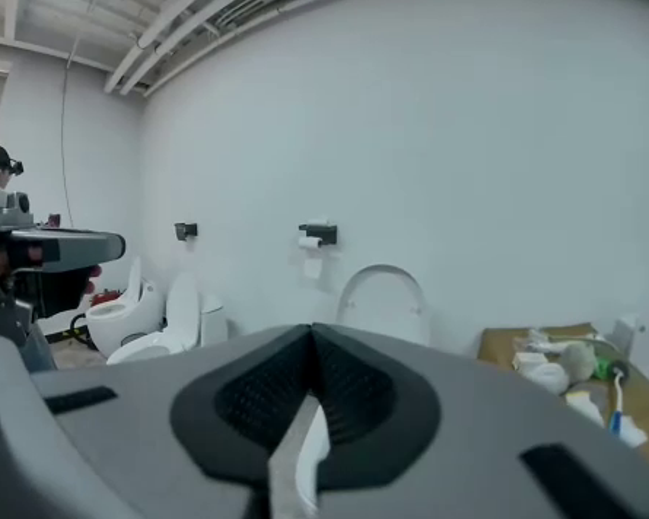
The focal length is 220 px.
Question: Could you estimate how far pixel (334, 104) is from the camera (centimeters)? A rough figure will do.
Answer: Roughly 93 cm.

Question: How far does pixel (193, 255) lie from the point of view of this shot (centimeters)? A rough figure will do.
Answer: Roughly 160 cm.

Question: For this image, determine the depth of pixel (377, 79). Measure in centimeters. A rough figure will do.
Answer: Roughly 82 cm.

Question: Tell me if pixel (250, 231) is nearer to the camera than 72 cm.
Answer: No.

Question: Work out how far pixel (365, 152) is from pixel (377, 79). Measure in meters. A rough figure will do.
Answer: Roughly 0.38 m.

